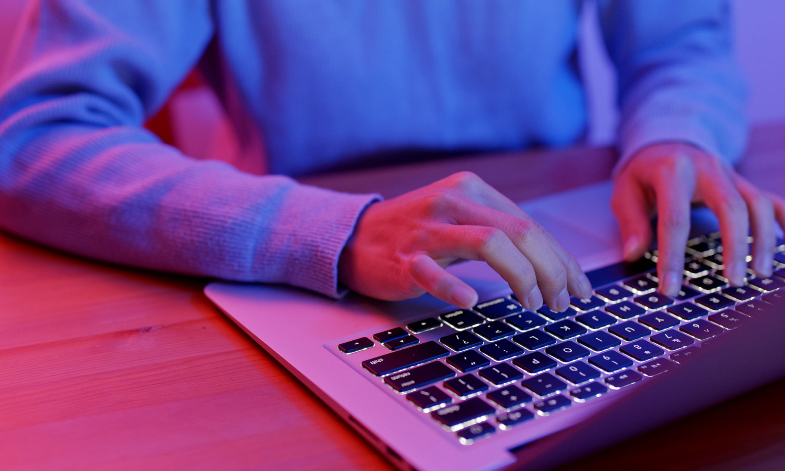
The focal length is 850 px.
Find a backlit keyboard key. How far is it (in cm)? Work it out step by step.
Location: (405, 358)
Opposite edges: (365, 368), (446, 348)
Apparent size = sqrt((446 - 365)^2 + (368 - 348)^2) = 83 px
Real size: about 3.9 cm
Distance = focal length * real size / apparent size = 850 * 3.9 / 83 = 39.9 cm
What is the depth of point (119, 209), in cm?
51.5
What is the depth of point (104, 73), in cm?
58.7
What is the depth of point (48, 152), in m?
0.549
